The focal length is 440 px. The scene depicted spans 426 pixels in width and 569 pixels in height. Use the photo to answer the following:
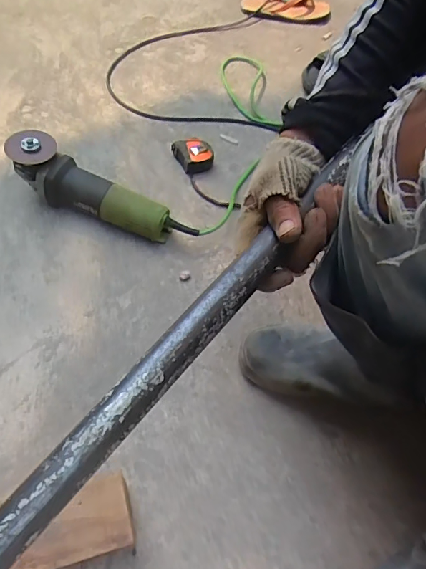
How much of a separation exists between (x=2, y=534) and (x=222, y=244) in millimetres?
553

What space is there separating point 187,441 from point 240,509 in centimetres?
10.1

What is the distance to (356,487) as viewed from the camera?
561mm

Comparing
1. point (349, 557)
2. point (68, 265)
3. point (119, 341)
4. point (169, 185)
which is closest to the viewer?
point (349, 557)

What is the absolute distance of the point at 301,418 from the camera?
1.974 feet

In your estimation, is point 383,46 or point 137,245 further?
point 137,245

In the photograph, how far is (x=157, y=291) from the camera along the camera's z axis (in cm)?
67.1

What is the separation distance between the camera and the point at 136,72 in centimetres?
95.0

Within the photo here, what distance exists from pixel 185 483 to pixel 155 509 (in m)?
0.046

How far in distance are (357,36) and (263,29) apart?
0.783 meters

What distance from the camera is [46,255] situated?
0.695m

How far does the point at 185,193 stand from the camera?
798 millimetres

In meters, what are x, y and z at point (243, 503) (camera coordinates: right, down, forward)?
(0.036, 0.260, 0.531)

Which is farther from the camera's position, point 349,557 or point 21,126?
point 21,126

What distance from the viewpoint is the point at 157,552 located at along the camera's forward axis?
0.500 metres

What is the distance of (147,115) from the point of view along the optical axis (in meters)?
0.891

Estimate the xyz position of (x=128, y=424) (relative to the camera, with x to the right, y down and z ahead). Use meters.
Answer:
(-0.056, 0.093, 0.292)

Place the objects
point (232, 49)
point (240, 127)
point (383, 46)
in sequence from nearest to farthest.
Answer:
point (383, 46), point (240, 127), point (232, 49)

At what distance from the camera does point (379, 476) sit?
57.0cm

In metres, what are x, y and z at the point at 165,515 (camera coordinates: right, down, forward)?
(-0.057, 0.271, 0.521)

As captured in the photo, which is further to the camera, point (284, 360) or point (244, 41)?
point (244, 41)

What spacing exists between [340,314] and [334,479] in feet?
0.980

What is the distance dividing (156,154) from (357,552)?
70.2 cm
